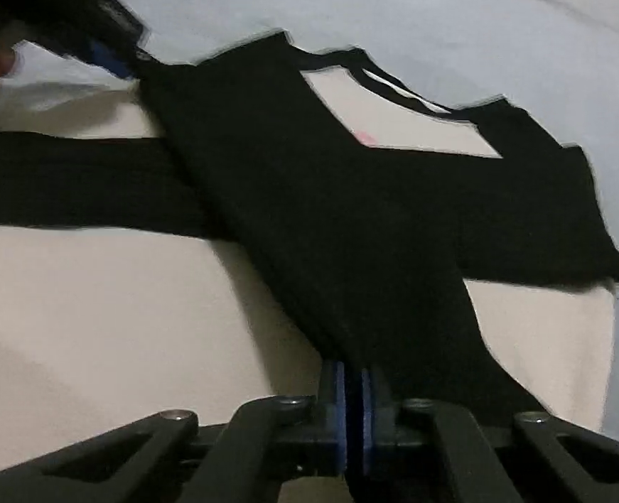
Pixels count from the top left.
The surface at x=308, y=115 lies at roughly 14.4 inches from the camera.
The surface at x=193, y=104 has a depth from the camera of 13.7 inches.
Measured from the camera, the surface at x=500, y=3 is 37.2 inches away.
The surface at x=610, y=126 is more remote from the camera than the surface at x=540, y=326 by 11.1 inches.
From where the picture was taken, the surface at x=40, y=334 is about 7.4 inches away.
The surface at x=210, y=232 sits 10.0 inches from the camera.
